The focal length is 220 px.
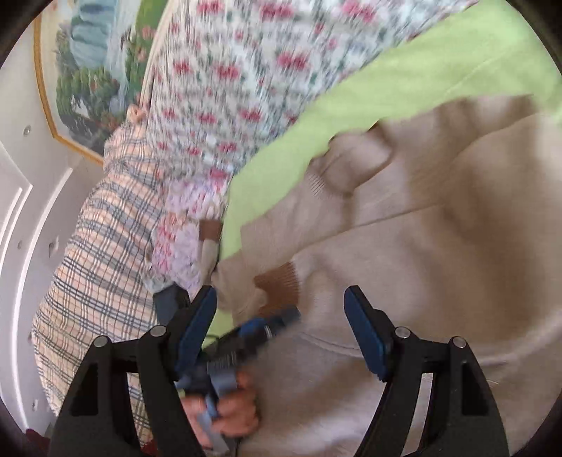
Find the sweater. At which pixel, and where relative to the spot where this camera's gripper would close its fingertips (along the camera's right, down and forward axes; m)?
(439, 246), offset (0.117, -0.027, -0.003)

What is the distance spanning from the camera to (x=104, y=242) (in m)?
0.510

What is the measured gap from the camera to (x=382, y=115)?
0.219 m

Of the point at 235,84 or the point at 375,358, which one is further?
the point at 235,84

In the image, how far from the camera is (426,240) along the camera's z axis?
13.6cm

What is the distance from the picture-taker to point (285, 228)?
314 mm

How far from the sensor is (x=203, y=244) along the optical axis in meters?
0.580

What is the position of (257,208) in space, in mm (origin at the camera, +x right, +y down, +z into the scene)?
(-43, -48, 438)

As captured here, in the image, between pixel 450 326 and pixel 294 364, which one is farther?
pixel 294 364

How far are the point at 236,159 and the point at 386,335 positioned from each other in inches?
21.23

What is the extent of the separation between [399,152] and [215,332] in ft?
1.470

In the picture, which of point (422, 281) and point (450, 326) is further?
point (422, 281)

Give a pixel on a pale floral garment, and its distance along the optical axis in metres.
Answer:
[182,225], 0.602 metres

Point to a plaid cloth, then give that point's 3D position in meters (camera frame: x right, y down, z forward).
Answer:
[105,263], at (-0.525, 0.095, 0.497)

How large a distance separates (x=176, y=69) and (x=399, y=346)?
0.519 meters

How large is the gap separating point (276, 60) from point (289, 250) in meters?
0.312

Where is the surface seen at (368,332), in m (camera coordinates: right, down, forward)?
(0.039, 0.043, 0.081)

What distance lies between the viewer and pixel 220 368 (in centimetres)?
16.1

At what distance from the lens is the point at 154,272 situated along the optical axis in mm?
597

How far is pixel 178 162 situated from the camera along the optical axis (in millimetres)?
589
